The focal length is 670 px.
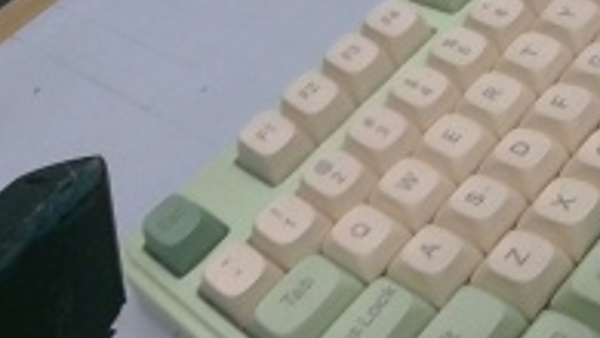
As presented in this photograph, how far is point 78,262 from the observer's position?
92 millimetres

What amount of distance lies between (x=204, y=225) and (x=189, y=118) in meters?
0.110

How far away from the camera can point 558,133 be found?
6.83 inches

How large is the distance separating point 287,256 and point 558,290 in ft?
0.221

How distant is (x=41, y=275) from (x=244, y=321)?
92 millimetres

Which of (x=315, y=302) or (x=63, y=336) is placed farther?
(x=315, y=302)

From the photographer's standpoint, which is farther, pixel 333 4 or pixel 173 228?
pixel 333 4

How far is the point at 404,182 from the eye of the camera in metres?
0.176

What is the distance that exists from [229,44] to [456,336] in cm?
20.9

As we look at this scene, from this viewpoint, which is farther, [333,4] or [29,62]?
[29,62]

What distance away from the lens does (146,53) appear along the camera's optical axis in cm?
33.8

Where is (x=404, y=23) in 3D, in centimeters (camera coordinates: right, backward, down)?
(3.3, -21.5, -4.5)

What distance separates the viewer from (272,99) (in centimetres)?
27.7

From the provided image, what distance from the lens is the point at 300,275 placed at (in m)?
0.165

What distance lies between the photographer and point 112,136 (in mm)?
298

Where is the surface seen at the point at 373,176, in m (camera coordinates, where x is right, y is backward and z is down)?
(0.020, -0.183, 0.002)

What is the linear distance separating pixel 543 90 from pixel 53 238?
14.6cm

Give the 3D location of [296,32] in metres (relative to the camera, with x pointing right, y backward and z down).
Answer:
(-0.001, -0.304, -0.060)

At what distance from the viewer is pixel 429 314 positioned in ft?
0.498

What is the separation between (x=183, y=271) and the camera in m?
0.184

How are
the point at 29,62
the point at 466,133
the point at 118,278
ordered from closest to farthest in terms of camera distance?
the point at 118,278
the point at 466,133
the point at 29,62

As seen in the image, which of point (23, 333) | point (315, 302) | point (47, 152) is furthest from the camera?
point (47, 152)

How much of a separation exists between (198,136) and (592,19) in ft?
0.501
